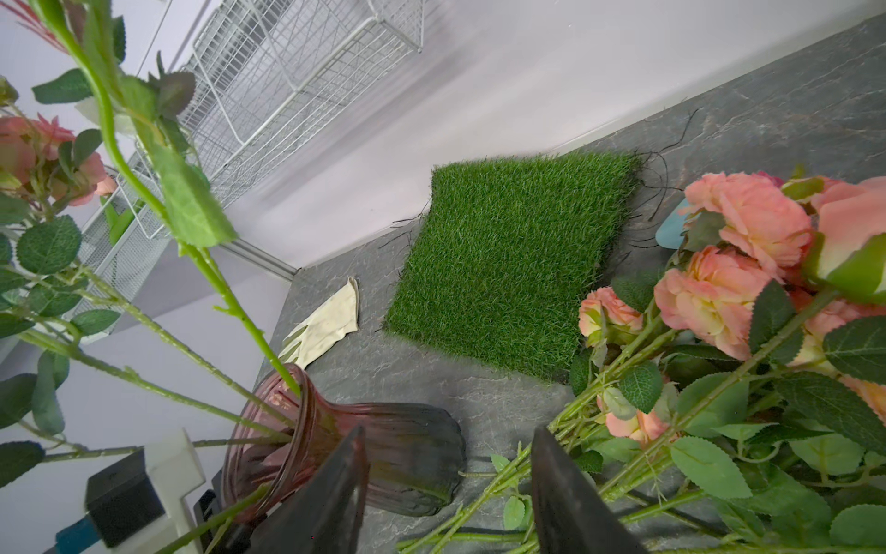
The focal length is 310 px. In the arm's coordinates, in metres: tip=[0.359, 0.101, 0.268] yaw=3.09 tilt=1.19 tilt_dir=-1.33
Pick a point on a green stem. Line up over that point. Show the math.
Green stem: at (782, 335)
Going straight down, the gripper lands at: (619, 492)
Offset right in the picture ≈ 0.128 m
Offset up in the picture ≈ 0.070 m
Picture right, in the arm's axes = (cos(yaw), sin(yaw)) = (cos(3.09), sin(3.09)) = (-0.999, 0.052)
Picture up, in the arm's axes = (-sin(yaw), cos(yaw)) = (-0.052, -0.999)
Move = offset right × picture right + offset up × picture up = 0.128 × (-0.999, 0.052) + 0.070 × (-0.052, -0.999) = (-0.132, -0.063) m
New position = tip + move = (0.359, 0.101) + (-0.132, -0.063) = (0.227, 0.038) m
Length of the move = √((-0.132)² + (-0.063)²) = 0.146 m
Lined up already (within 0.02 m)? 0.146 ≥ 0.02, so no
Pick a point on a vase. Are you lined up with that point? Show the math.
Vase: at (416, 458)
Going straight down, the gripper lands at: (619, 492)
Offset right in the picture ≈ -0.162 m
Offset up in the picture ≈ 0.027 m
Picture right, in the arm's axes = (cos(yaw), sin(yaw)) = (cos(3.09), sin(3.09)) = (-0.999, 0.052)
Picture up, in the arm's axes = (-sin(yaw), cos(yaw)) = (-0.052, -0.999)
Move = offset right × picture right + offset up × picture up = -0.162 × (-0.999, 0.052) + 0.027 × (-0.052, -0.999) = (0.160, -0.035) m
New position = tip + move = (0.359, 0.101) + (0.160, -0.035) = (0.519, 0.066) m
Length of the move = √(0.160² + (-0.035)²) = 0.164 m
Lined up (within 0.02 m)? 0.164 ≥ 0.02, so no
